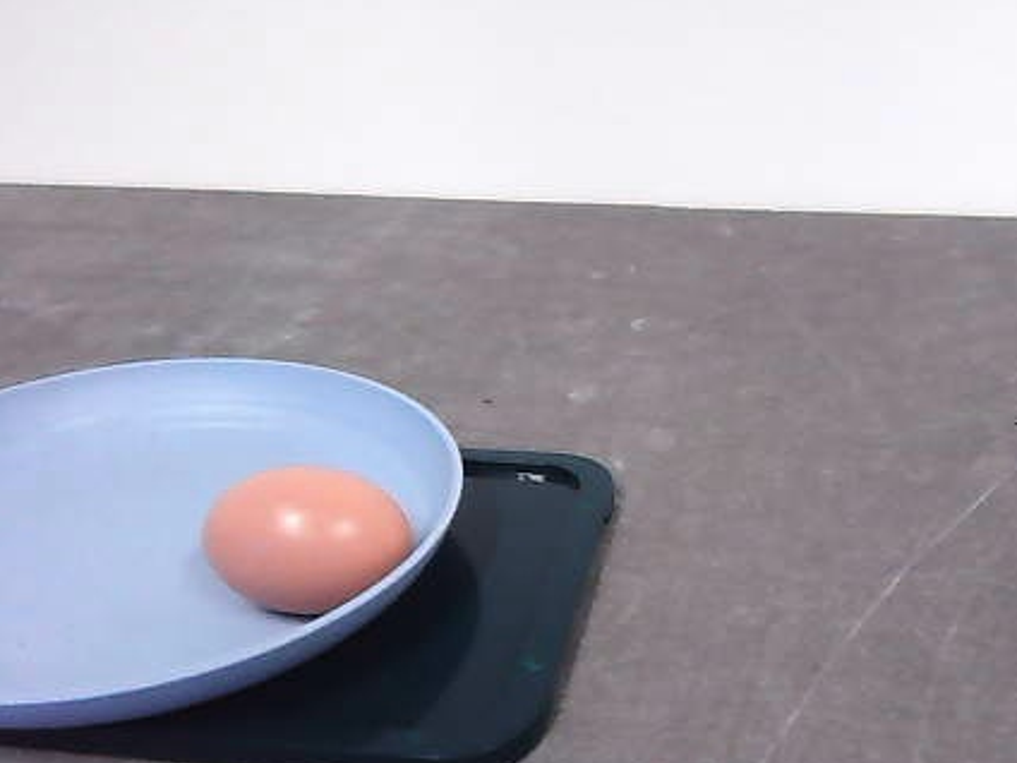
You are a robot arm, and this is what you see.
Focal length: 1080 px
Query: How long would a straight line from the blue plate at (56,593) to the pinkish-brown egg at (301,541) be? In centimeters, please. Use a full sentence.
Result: The straight-line distance between the blue plate at (56,593) and the pinkish-brown egg at (301,541) is 9.0 cm.
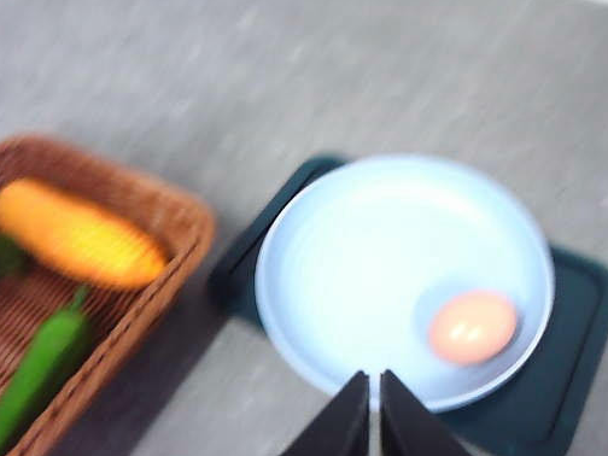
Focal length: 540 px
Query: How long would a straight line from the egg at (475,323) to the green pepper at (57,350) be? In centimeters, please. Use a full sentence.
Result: The straight-line distance between the egg at (475,323) and the green pepper at (57,350) is 25.1 cm.
